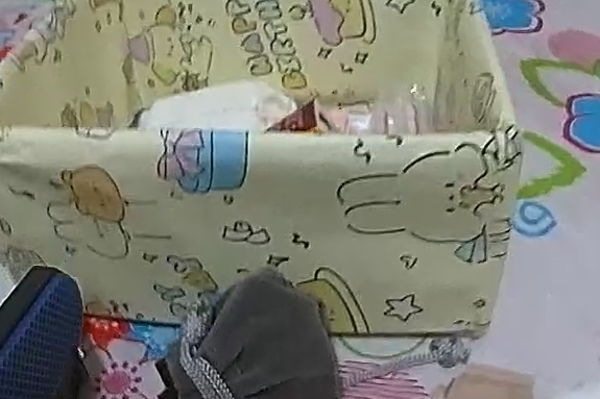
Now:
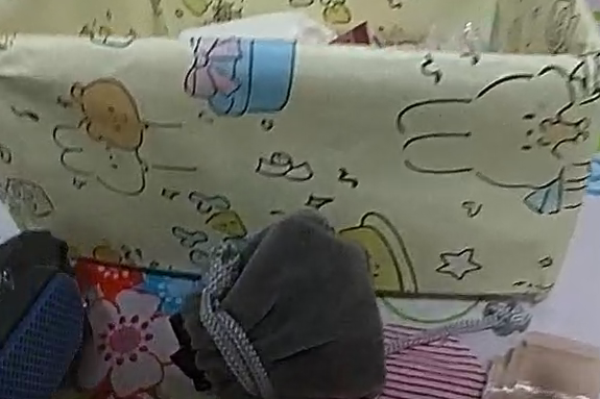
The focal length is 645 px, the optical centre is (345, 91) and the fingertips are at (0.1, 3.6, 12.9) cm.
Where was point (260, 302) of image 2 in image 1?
[231, 347]
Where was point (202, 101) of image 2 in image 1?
[173, 182]
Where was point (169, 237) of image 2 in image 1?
[151, 292]
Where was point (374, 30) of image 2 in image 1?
[325, 100]
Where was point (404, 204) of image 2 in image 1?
[350, 260]
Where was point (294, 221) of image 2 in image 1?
[257, 277]
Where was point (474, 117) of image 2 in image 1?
[402, 187]
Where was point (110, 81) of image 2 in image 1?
[94, 167]
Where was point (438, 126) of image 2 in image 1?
[372, 196]
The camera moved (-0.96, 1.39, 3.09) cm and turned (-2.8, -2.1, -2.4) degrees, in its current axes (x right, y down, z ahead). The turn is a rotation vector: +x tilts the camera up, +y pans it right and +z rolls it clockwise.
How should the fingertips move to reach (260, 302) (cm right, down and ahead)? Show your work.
Same point in image 1: (231, 347)
Lens distortion: too large to triangulate
Estimated depth ≈ 16.5 cm
Right of the camera ≈ -2.3 cm
Down from the camera ≈ 5.6 cm
Offset = (right, down, depth) − fingertips = (-2.3, 5.6, 16.5) − (0.1, 3.6, 12.9) = (-2.4, 2.0, 3.6) cm
Would closing now pinch that exact spot? no
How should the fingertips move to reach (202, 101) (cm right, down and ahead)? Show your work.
Same point in image 1: (173, 182)
Lens distortion: small
With the camera's turn undone = (173, 182) rotated by (2.8, 2.1, 2.4) degrees = (196, 143)
Disparity in y = 143 − 101 = 42 px
Pixels from centre = 143 − 91 = 52 px
Depth = (focal length × move down − pixels from centre × move ahead) / disparity = (645 × 1.39 − 52 × 3.09) / 42 = (896.55 − 160.68) / 42 = 735.87 / 42 = 17.5 cm
Right of the camera = (x − centre x) × depth / focal length = (202 − 345) × 17.5 / 645 = -3.9 cm
Down from the camera = (y − centre y) × depth / focal length = (101 − 91) × 17.5 / 645 = 0.3 cm
Offset = (right, down, depth) − fingertips = (-3.9, 0.3, 17.5) − (0.1, 3.6, 12.9) = (-4.0, -3.3, 4.6) cm
Would closing now pinch that exact spot? no
